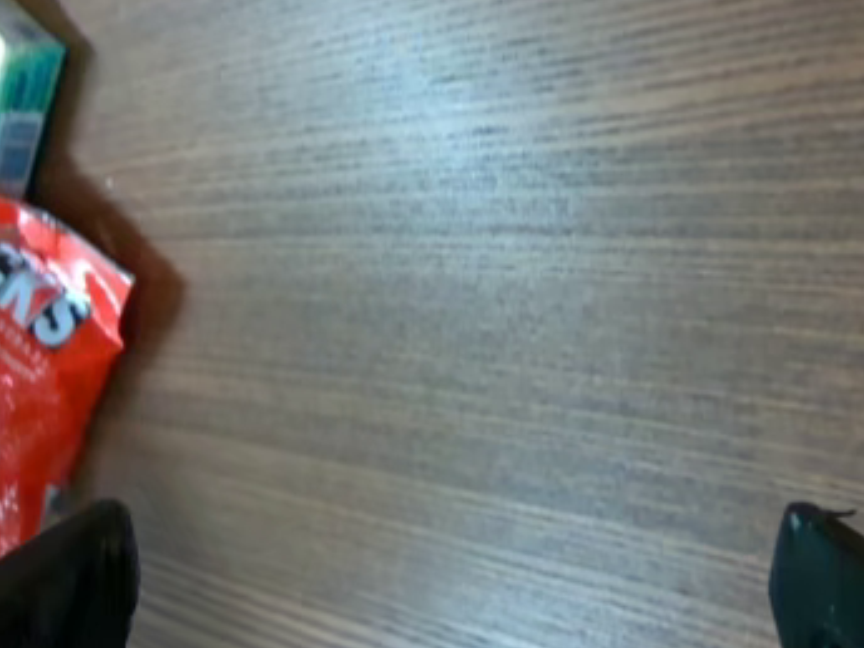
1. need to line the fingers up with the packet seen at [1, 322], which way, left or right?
left
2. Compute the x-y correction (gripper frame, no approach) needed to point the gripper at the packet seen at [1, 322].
left by 16.3 centimetres, down by 7.5 centimetres
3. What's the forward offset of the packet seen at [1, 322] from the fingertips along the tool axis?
17.8 centimetres
